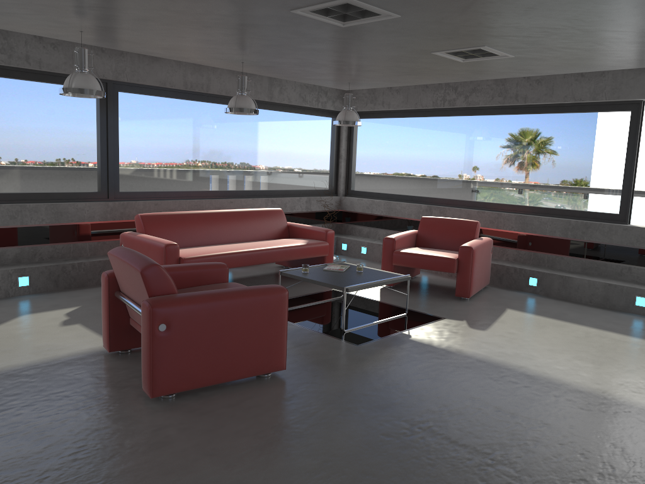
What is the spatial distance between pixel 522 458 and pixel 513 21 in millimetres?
2951

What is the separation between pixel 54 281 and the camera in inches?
249

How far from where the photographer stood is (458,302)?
6.58m

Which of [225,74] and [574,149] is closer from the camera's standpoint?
[574,149]

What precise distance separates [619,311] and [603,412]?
3.18 m

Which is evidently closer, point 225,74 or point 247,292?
point 247,292

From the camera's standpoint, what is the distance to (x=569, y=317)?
612cm

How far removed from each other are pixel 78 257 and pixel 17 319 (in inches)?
65.1

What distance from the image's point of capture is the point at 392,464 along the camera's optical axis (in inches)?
118

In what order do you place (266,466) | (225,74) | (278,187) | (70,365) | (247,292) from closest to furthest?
(266,466) < (247,292) < (70,365) < (225,74) < (278,187)

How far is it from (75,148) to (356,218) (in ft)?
15.6

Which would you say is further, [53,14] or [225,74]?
[225,74]

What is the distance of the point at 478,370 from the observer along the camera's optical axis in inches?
174

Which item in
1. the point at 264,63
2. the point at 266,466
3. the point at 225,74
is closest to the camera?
the point at 266,466

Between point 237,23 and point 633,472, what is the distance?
4.05 metres

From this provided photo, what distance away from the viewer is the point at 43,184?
21.5 feet

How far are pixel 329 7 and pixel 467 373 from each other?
9.50 ft

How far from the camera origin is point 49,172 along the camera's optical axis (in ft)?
21.6

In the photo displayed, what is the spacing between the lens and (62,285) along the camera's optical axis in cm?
640

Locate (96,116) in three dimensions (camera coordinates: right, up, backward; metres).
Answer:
(-2.79, 1.54, -6.89)

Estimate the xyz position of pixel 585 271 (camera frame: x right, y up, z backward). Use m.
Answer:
(3.37, -0.38, -7.15)

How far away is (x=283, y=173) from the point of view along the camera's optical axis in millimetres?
9182

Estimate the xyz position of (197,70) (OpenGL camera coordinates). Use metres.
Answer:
(-1.71, 2.34, -7.63)
